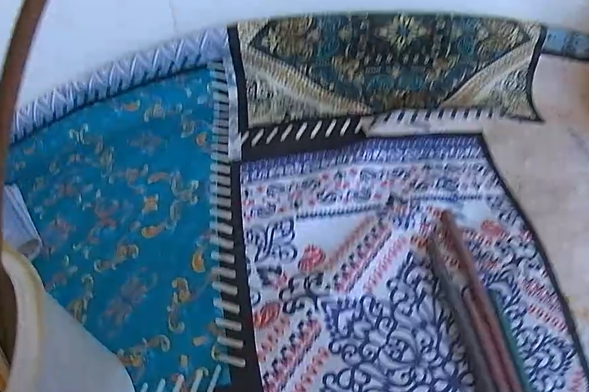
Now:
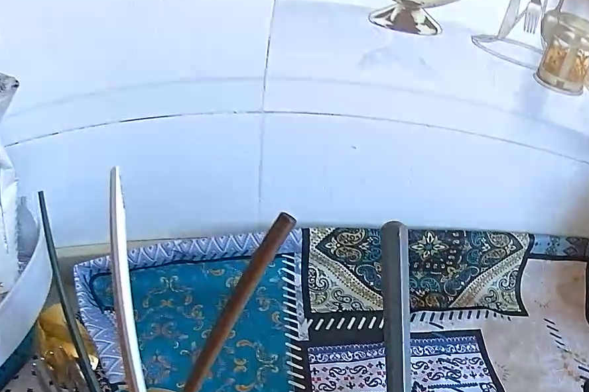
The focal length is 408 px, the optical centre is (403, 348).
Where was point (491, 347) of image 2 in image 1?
[499, 152]
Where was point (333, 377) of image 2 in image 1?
[272, 197]
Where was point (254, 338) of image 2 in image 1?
[170, 168]
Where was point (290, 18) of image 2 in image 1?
out of view
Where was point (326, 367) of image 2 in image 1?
[263, 186]
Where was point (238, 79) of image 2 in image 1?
out of view
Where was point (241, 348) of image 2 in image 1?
[153, 184]
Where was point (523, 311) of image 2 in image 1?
[537, 117]
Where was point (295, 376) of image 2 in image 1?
[219, 204]
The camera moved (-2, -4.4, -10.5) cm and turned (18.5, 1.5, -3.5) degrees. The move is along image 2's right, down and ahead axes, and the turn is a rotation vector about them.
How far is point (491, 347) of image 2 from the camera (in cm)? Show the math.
Same point in image 1: (499, 152)
Lens distortion: too large to triangulate
Estimated depth ~ 39.9 cm
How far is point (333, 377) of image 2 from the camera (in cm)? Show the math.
Same point in image 1: (272, 197)
Lens distortion: too large to triangulate
Estimated depth ~ 33.9 cm
